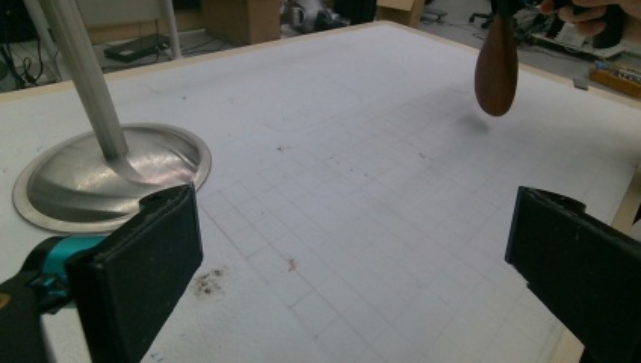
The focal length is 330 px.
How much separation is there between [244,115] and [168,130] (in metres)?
0.08

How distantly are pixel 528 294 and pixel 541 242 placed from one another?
18.0cm

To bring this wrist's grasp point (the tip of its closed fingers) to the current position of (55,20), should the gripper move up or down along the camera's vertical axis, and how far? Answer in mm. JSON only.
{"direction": "up", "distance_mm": 108}

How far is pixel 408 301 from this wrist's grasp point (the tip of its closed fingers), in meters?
0.13

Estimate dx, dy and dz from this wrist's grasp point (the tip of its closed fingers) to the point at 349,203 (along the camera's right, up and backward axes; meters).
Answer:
(0.015, -0.011, -0.164)

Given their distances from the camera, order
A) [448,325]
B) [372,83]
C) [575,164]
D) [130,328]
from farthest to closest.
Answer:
1. [372,83]
2. [575,164]
3. [448,325]
4. [130,328]

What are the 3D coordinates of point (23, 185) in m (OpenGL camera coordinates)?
(-0.234, -0.003, -0.256)

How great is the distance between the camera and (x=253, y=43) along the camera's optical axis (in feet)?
6.98

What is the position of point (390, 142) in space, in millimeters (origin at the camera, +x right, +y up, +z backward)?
(76, 42, -356)

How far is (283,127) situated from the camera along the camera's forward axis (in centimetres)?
36.0

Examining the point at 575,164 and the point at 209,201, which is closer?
the point at 209,201

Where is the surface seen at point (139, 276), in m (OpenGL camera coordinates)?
(-0.035, -0.019, -0.064)

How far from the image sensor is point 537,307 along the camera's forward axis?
217 millimetres

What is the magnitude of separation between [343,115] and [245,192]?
0.564ft

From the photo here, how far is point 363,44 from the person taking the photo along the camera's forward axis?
1.995 ft

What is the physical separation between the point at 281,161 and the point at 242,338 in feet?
0.55

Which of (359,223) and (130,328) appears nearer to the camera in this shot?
(130,328)

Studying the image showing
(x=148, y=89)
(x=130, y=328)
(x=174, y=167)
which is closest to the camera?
(x=130, y=328)

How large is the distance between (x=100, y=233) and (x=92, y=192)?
4.3 centimetres

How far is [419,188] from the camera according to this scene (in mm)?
301

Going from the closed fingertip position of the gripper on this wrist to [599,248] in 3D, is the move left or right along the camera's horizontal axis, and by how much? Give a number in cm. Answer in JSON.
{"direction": "right", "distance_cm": 4.6}

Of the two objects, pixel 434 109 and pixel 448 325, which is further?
pixel 434 109

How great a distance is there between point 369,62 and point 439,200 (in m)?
0.33

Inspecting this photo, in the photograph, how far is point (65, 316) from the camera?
0.612 feet

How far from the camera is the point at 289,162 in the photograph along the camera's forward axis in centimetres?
31.4

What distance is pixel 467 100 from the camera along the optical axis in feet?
1.50

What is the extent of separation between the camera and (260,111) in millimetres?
385
